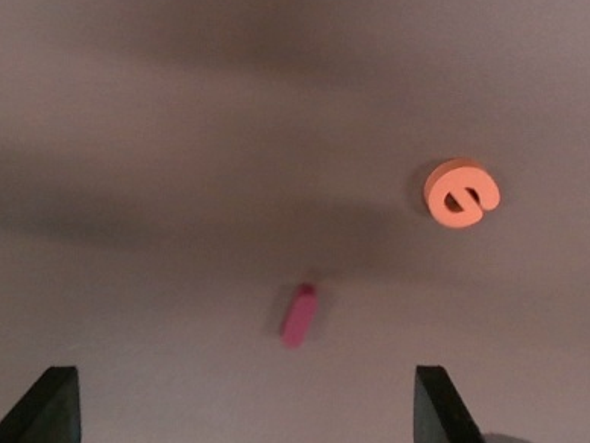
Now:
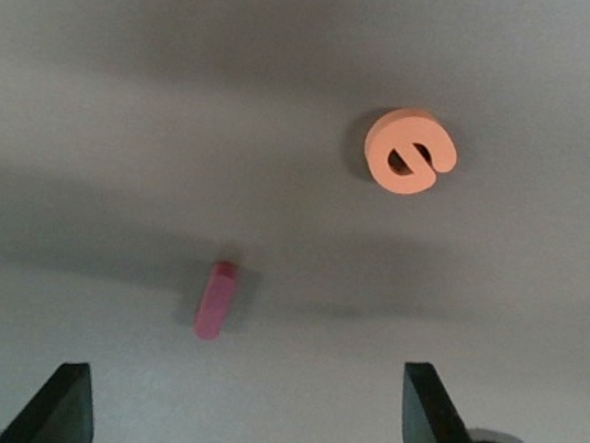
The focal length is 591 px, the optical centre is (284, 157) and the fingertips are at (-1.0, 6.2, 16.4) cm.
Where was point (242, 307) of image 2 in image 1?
[323, 322]
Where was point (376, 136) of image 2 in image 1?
[434, 183]
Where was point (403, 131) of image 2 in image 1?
[457, 178]
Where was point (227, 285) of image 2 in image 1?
[309, 303]
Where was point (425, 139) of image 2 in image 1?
[474, 184]
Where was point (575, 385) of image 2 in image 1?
out of view
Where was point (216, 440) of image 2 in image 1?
[291, 433]
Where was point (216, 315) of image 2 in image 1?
[300, 329]
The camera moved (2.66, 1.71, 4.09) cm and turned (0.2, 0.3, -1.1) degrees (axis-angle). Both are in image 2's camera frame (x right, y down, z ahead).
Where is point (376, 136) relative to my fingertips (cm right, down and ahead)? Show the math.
Same point in image 1: (434, 183)
Lens distortion: small
Without the rotation = (434, 183) rotated by (-0.2, -0.3, 1.1) degrees = (430, 188)
Disparity in x = 430 − 376 = 54 px
Pixels from centre = 430 − 284 = 146 px
Depth = (focal length × move right − pixels from centre × move ahead) ÷ disparity = (591 × 2.66 − 146 × 4.09) ÷ 54 = (1572.06 − 597.14) ÷ 54 = 974.92 ÷ 54 = 18.1 cm
Right of the camera = (x − centre x) × depth ÷ focal length = (376 − 284) × 18.1 ÷ 591 = 2.8 cm
Down from the camera = (y − centre y) × depth ÷ focal length = (136 − 157) × 18.1 ÷ 591 = -0.6 cm
From the fingertips = (right, down, depth) − fingertips = (2.8, -0.6, 18.1) − (-1.0, 6.2, 16.4) = (3.8, -6.8, 1.7) cm
Would closing now pinch that exact spot? no
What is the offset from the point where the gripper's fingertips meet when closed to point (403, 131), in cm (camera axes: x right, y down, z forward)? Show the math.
Same point in image 1: (457, 178)
Lens distortion: small
Without the rotation = (457, 178) rotated by (-0.2, -0.3, 1.1) degrees = (453, 183)
Disparity in y = 183 − 131 = 52 px
Pixels from centre = 183 − 157 = 26 px
Depth = (focal length × move down − pixels from centre × move ahead) ÷ disparity = (591 × 1.71 − 26 × 4.09) ÷ 52 = (1010.61 − 106.34) ÷ 52 = 904.27 ÷ 52 = 17.4 cm
Right of the camera = (x − centre x) × depth ÷ focal length = (403 − 284) × 17.4 ÷ 591 = 3.5 cm
Down from the camera = (y − centre y) × depth ÷ focal length = (131 − 157) × 17.4 ÷ 591 = -0.8 cm
From the fingertips = (right, down, depth) − fingertips = (3.5, -0.8, 17.4) − (-1.0, 6.2, 16.4) = (4.5, -7.0, 1.0) cm
Would closing now pinch that exact spot? no
